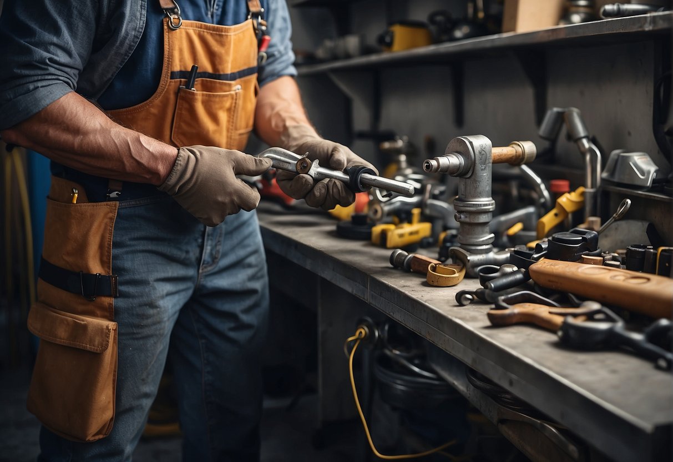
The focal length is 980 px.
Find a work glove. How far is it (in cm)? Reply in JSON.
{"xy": [214, 182], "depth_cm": 164.0}
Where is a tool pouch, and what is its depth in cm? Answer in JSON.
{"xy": [76, 320], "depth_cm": 168.0}
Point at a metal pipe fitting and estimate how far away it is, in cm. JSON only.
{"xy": [477, 194], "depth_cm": 165.0}
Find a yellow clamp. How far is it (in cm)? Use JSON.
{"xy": [401, 232], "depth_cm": 191.3}
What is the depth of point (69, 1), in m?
1.592
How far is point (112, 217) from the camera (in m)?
1.700
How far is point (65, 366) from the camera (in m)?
1.701
